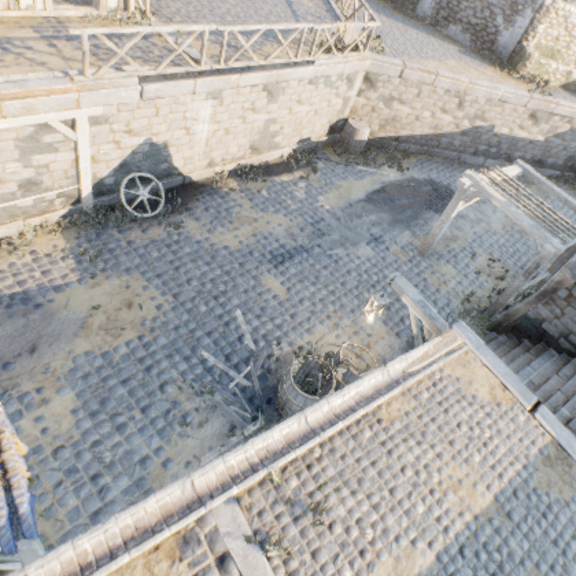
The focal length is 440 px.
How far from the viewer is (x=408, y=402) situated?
6161mm

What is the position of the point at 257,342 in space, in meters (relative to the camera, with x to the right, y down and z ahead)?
(-0.68, 1.21, 10.15)

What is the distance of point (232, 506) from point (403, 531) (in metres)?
1.95

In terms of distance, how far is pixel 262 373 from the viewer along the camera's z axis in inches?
380

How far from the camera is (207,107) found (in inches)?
461

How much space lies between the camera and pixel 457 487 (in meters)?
5.54

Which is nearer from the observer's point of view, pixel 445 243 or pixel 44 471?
pixel 44 471

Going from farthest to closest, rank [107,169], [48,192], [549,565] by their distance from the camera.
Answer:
[107,169]
[48,192]
[549,565]

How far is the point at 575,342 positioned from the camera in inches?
409

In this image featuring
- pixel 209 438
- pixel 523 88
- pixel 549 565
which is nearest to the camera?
pixel 549 565

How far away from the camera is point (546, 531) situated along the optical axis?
5455 mm

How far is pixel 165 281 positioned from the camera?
418 inches

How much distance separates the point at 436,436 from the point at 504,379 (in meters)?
1.78

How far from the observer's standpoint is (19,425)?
786cm

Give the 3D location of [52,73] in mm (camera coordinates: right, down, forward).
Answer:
(-4893, -4498, 9103)

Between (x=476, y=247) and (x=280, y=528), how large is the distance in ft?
42.1

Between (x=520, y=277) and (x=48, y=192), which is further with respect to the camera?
(x=520, y=277)

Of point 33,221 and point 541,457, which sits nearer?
point 541,457

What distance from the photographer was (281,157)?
15.4 meters

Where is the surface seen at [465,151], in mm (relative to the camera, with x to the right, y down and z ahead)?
(7971, -6135, 18942)

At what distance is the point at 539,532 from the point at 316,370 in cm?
434

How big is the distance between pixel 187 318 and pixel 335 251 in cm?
496

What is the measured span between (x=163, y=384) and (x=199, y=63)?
7.76 metres
